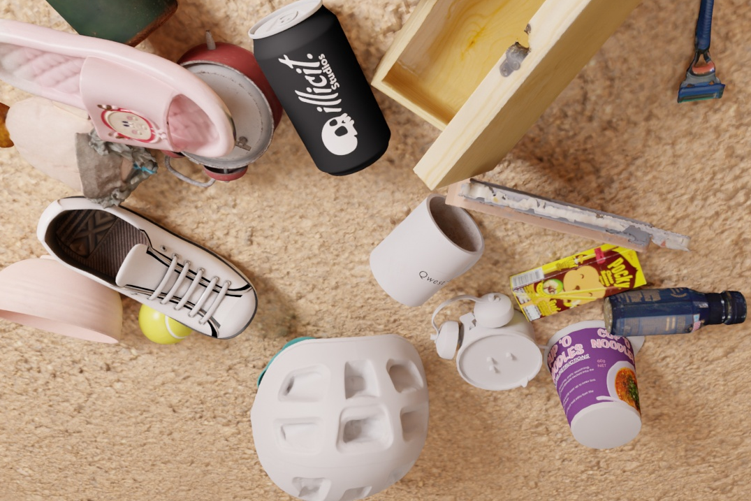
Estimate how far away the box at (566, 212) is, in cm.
63.5
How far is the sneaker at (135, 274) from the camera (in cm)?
69.1
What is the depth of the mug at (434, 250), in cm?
71.2
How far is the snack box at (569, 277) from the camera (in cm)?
76.0
